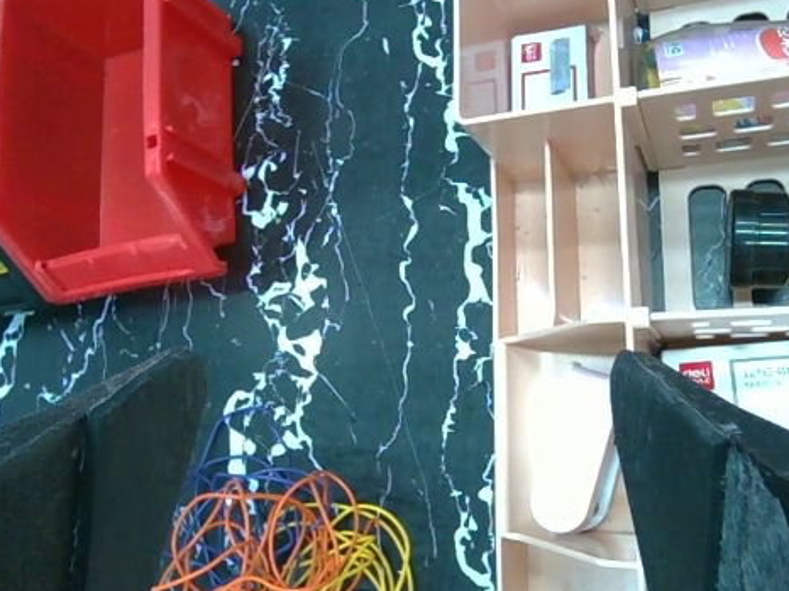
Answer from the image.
lateral correction for the red bin at 112,187 (cm; use signs: + is right): -20
fingertip plane to the red bin at 112,187 (cm): 26
